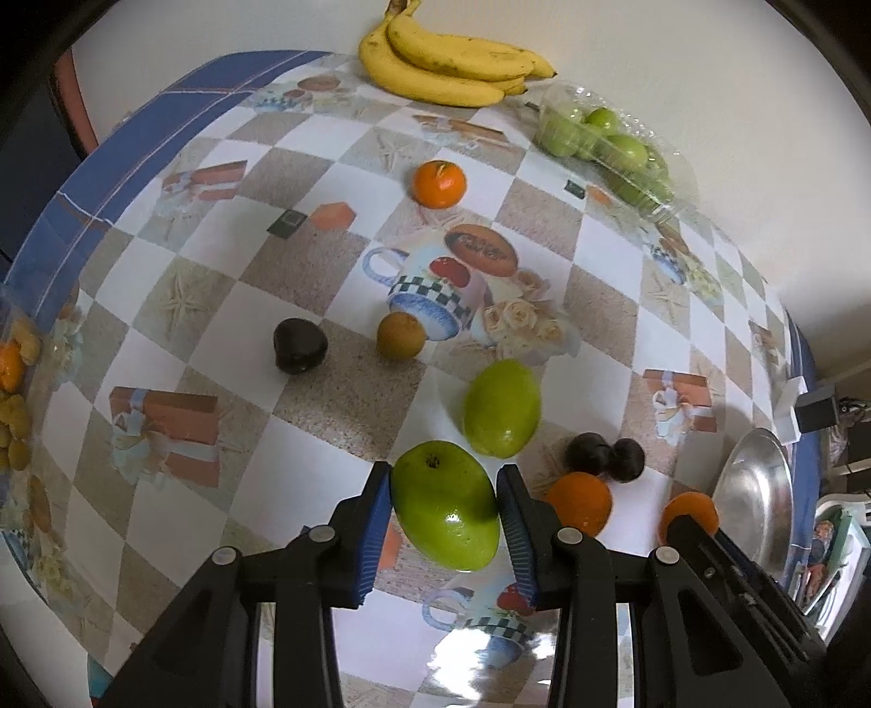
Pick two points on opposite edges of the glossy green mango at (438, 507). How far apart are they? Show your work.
Actual size ~ 3.3 cm
Edge pixels: (396, 515), (495, 498)
Apparent size = sqrt((495 - 396)**2 + (515 - 498)**2) = 100 px
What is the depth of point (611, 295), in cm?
22.8
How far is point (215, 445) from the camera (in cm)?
15.0
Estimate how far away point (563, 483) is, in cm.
15.9
